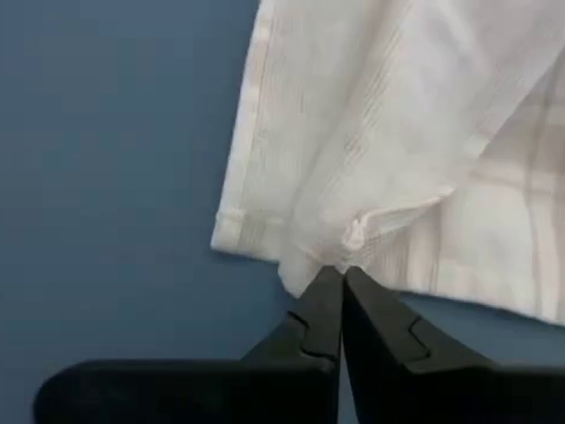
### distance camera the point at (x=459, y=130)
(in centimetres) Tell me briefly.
Maybe 13.4 centimeters.

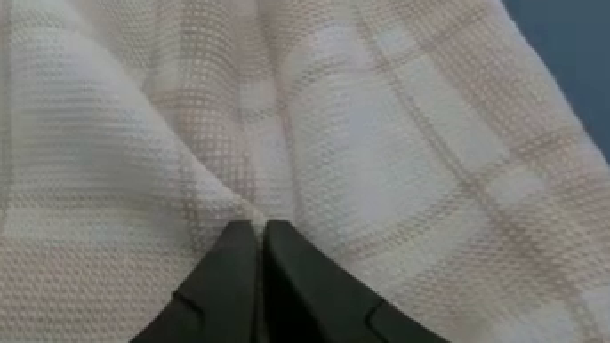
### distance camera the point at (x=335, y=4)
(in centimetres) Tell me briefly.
Maybe 14.3 centimeters.

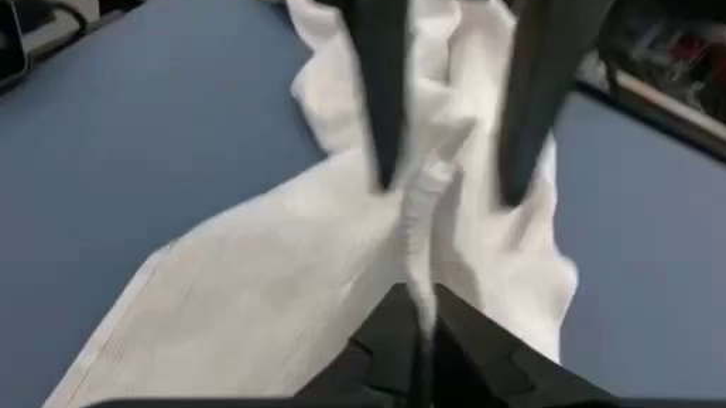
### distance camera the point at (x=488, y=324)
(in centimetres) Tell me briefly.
Maybe 8.2 centimeters.

